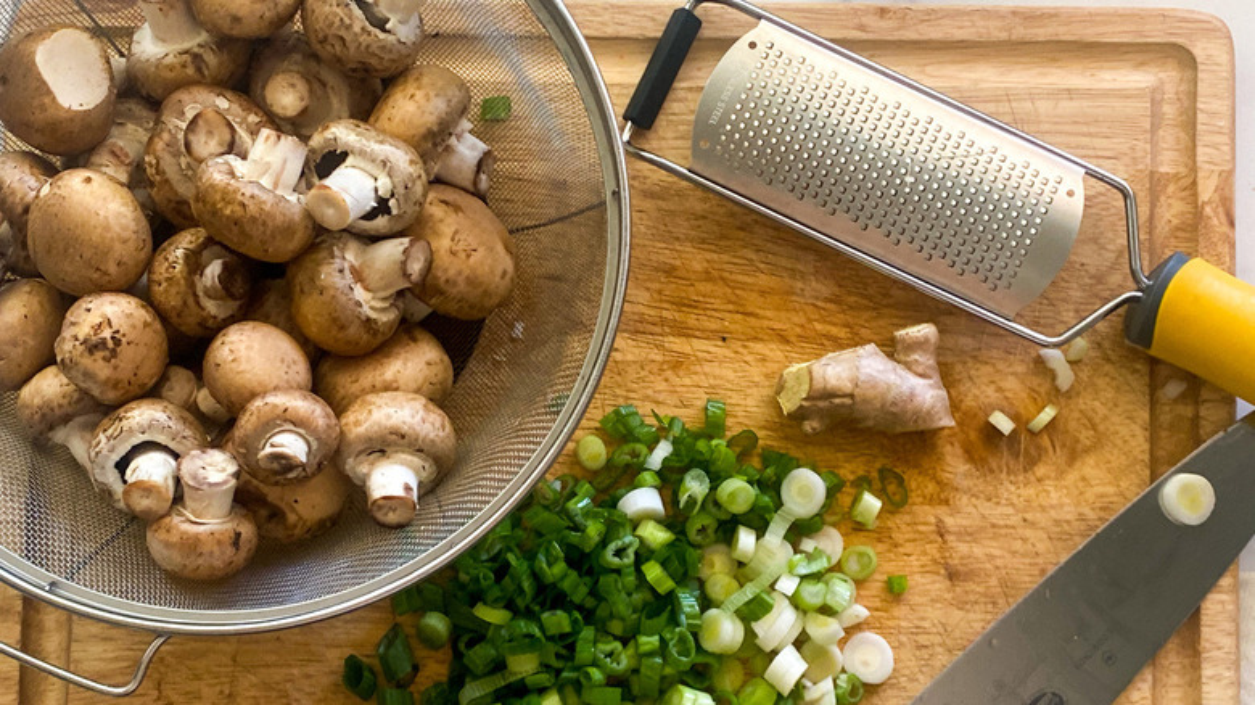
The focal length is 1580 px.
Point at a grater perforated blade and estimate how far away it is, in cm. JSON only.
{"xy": [887, 169], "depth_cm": 54.2}
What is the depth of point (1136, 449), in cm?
56.0
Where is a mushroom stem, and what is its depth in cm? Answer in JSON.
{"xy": [393, 266], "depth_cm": 48.1}
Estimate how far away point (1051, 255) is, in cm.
54.2
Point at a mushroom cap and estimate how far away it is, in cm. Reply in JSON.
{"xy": [174, 144], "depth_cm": 48.7}
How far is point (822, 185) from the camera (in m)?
0.55
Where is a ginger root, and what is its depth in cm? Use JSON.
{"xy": [871, 387], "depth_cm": 53.6}
